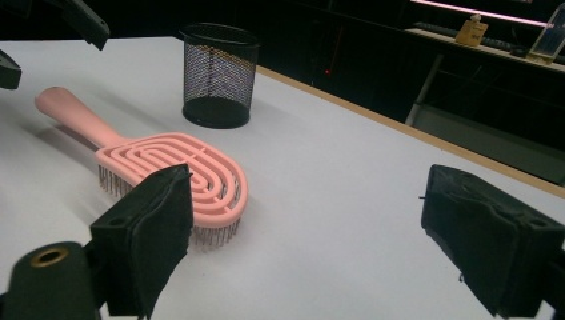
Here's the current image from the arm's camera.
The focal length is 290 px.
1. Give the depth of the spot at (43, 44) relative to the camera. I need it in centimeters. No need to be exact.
45 cm, roughly.
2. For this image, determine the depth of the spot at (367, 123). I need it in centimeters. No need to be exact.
It's 43 cm away.
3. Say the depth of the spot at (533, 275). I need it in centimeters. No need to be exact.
6 cm from the camera.
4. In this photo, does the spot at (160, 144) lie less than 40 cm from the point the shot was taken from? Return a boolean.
true
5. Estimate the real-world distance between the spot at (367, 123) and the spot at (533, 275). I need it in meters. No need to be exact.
Estimated: 0.39 m.
